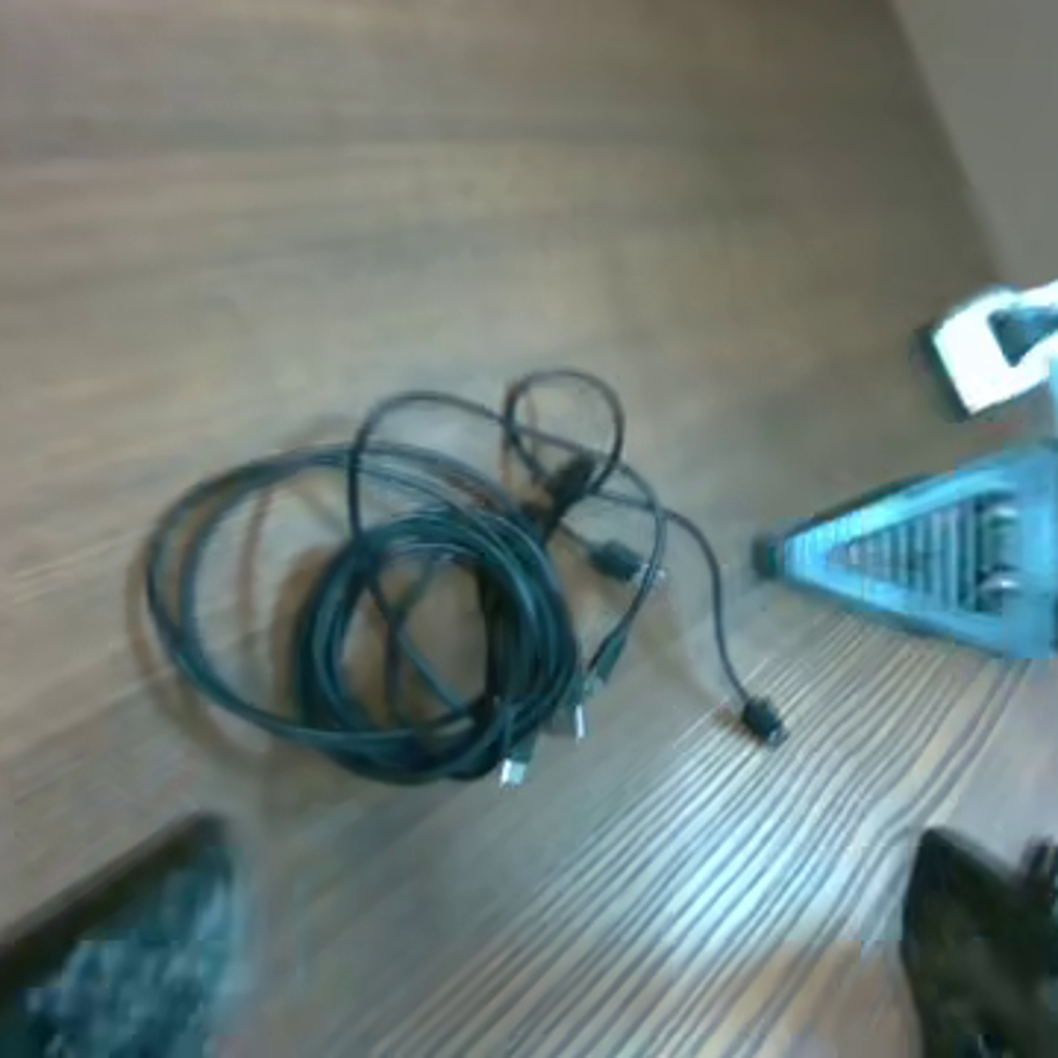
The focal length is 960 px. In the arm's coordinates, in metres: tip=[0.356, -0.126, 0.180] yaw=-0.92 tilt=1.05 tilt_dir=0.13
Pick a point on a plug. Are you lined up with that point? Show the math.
Plug: pixel (765, 724)
Spot straight below the gripper: (50, 895)
Gap right in the image ~ 0.293 m
Gap up in the image ~ 0.084 m
Image right, in the arm's axes = (cos(yaw), sin(yaw)) = (cos(-0.92), sin(-0.92)) = (0.606, -0.796)
Image up, in the arm's axes = (-sin(yaw), cos(yaw)) = (0.796, 0.606)
Move = gap right * image right + gap up * image up = 0.293 * (0.606, -0.796) + 0.084 * (0.796, 0.606) = (0.244, -0.182) m
New position = tip + move = (0.356, -0.126) + (0.244, -0.182) = (0.600, -0.308) m
Distance to move = sqrt(0.244**2 + (-0.182)**2) = 0.304 m
Lined up (within 0.02 m)? 0.304 >= 0.02, so no
